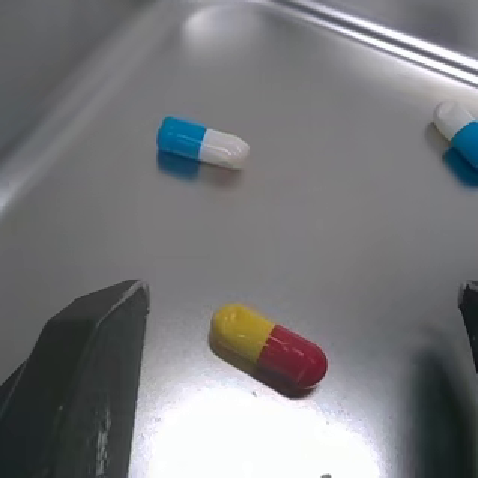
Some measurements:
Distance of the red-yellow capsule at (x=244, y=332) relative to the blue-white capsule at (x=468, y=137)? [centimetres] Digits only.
7.2
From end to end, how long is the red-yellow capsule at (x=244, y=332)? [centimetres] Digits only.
2.1
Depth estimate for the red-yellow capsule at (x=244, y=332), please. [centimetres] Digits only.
9.9
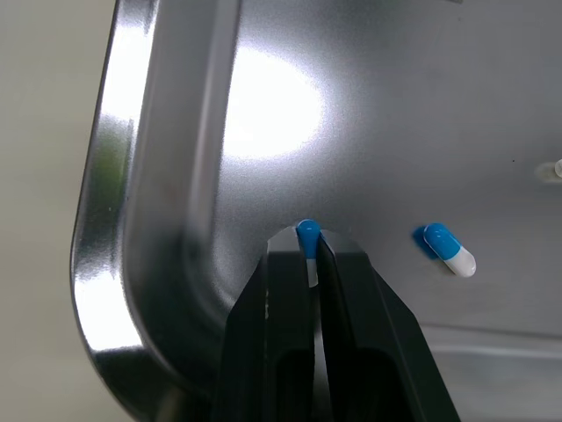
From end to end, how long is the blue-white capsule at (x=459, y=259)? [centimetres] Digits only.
2.1
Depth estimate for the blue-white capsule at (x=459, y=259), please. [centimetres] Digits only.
10.7
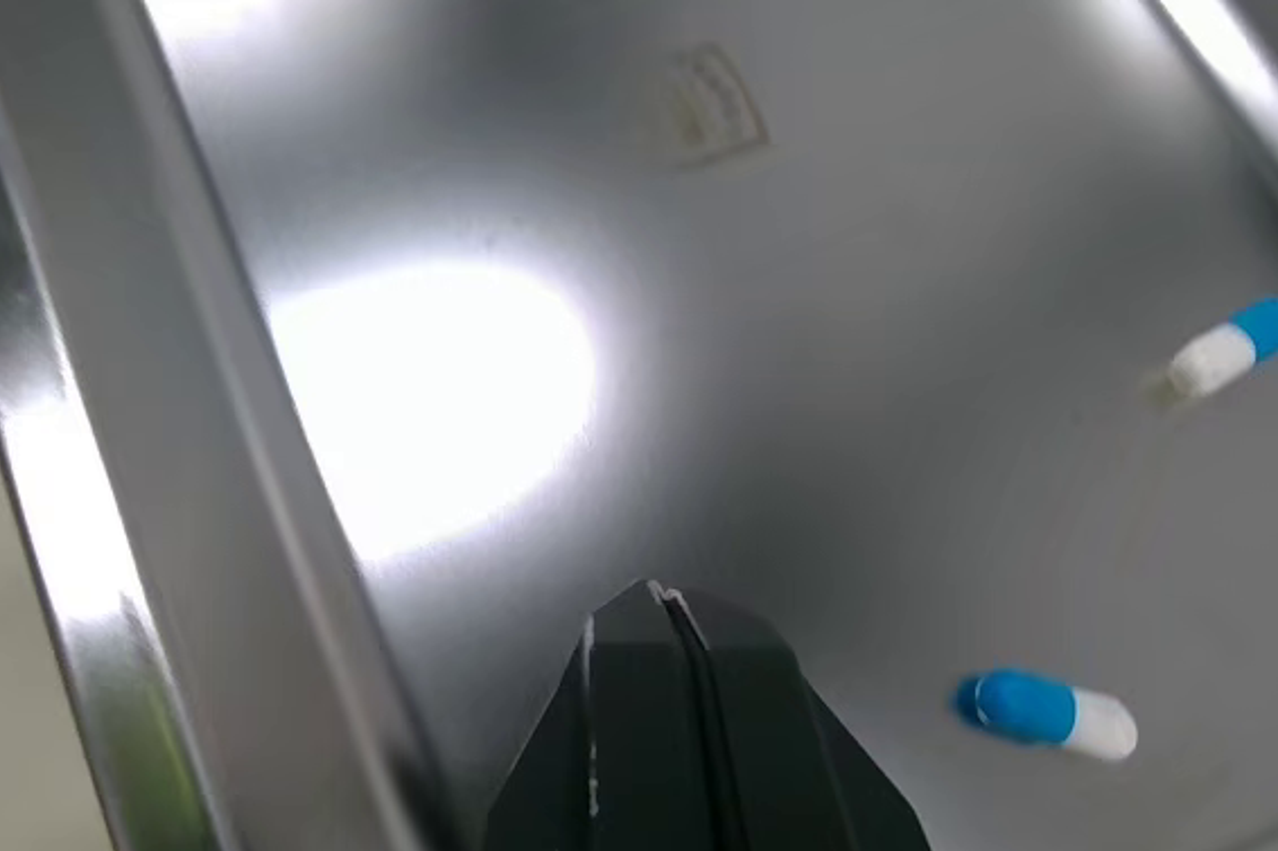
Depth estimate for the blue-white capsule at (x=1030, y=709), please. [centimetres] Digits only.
11.4
